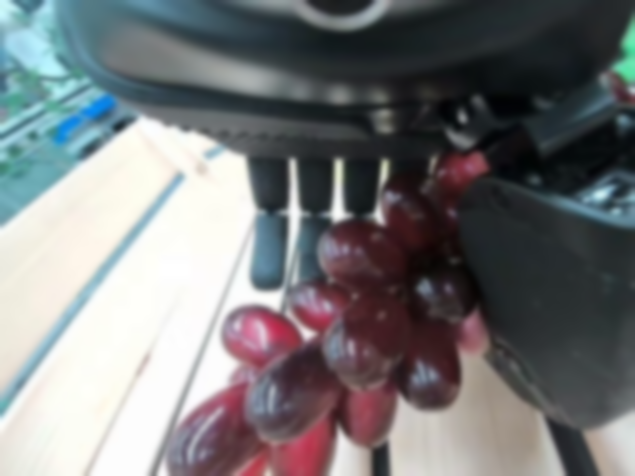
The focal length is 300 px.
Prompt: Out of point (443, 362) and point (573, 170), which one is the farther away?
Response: Point (443, 362)

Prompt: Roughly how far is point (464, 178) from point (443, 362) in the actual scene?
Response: 5.1 centimetres

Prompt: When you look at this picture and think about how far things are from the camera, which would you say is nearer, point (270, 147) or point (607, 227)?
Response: Point (607, 227)

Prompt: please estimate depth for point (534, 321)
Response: 6.6 centimetres

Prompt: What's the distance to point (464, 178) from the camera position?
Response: 8.5 centimetres

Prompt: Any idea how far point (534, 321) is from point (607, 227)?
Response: 2.9 centimetres

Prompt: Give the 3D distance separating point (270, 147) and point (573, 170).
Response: 6.8 centimetres

